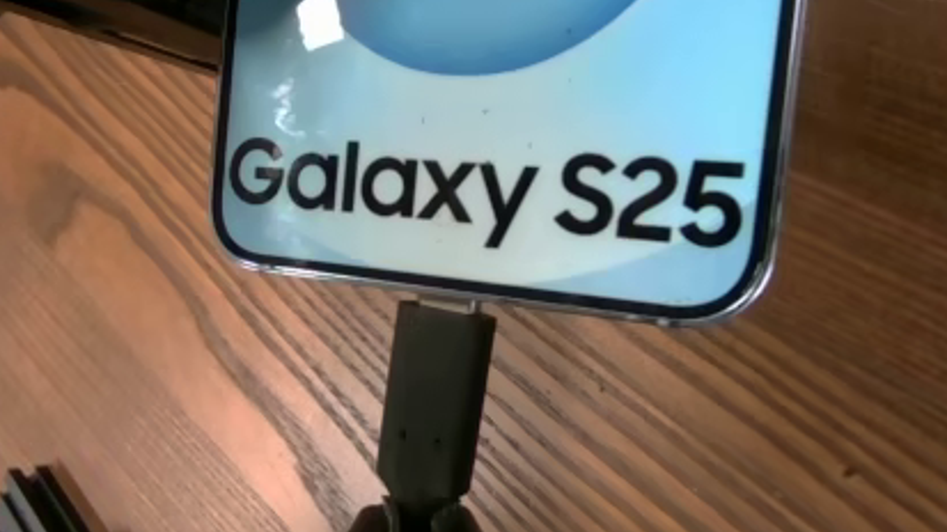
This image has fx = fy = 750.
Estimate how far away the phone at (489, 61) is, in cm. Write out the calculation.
Physical span ≈ 6.9 cm
Edge pixels: (228, 32), (791, 95)
Span in pixels = √((791 − 228)² + (95 − 32)²) = 567 px
Depth = focal length × physical span ÷ span in pixels = 750 × 6.9 ÷ 567 = 9.1 cm
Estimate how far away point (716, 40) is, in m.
0.076
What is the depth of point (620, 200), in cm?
8.0
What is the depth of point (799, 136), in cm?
19.0
